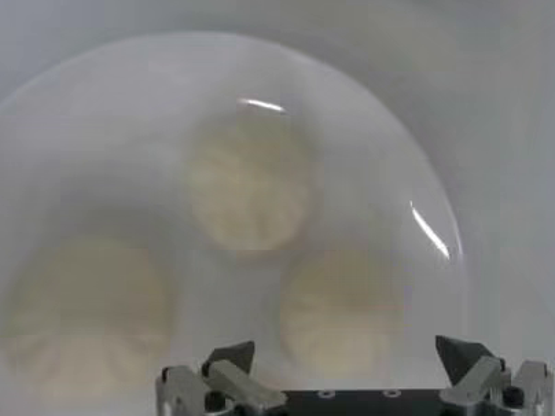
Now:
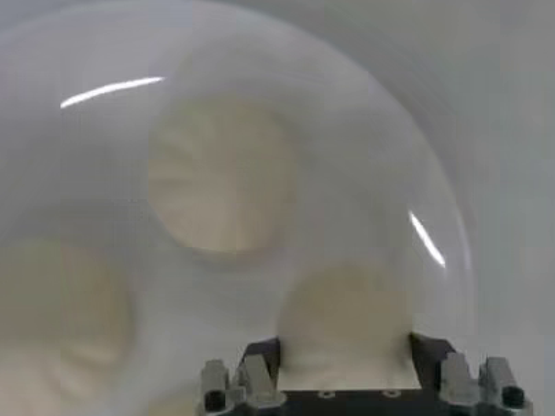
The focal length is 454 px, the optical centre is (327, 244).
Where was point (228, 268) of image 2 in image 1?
[253, 260]
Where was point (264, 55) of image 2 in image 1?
[280, 76]
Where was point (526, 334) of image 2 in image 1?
[513, 315]
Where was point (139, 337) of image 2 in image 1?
[179, 321]
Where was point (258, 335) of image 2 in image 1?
[281, 319]
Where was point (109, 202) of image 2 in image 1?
[151, 204]
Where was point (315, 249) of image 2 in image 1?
[327, 242]
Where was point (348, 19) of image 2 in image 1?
[346, 45]
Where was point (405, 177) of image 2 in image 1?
[402, 177]
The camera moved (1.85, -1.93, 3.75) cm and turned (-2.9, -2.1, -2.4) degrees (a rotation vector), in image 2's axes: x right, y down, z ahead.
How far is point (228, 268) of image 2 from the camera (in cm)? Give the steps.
In image 1: (253, 260)
Lens distortion: small
Without the rotation = (253, 260) rotated by (2.9, 2.1, 2.4) degrees = (270, 234)
Shift in x = 270 - 228 = 42 px
Pixels from centre = 270 - 327 = -57 px
Depth = (focal length * move right - pixels from centre * move ahead) / shift = (454 * 1.85 - (-57) * 3.75) / 42 = (839.9 - (-213.75)) / 42 = 1053.65 / 42 = 25.1 cm
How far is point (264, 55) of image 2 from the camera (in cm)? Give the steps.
In image 1: (280, 76)
Lens distortion: small
Without the rotation = (280, 76) rotated by (2.9, 2.1, 2.4) degrees = (304, 48)
Shift in x = 304 - 264 = 40 px
Pixels from centre = 304 - 327 = -23 px
Depth = (focal length * move right - pixels from centre * move ahead) / shift = (454 * 1.85 - (-23) * 3.75) / 40 = (839.9 - (-86.25)) / 40 = 926.15 / 40 = 23.2 cm
